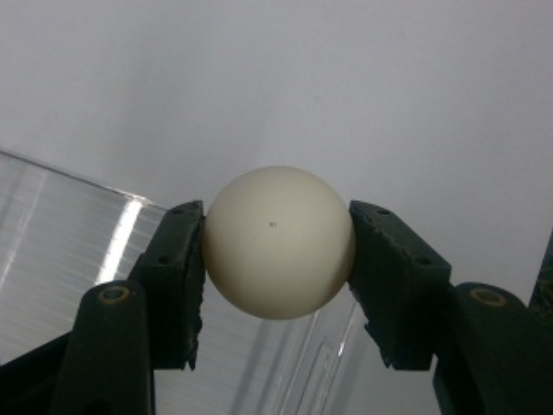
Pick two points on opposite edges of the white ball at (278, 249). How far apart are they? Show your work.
Real span: about 3.3 cm
Edges: (278, 166), (278, 319)
Apparent span = 319 - 166 = 153 px
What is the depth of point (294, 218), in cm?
7.5
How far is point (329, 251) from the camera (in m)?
0.076
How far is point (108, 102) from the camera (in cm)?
26.3
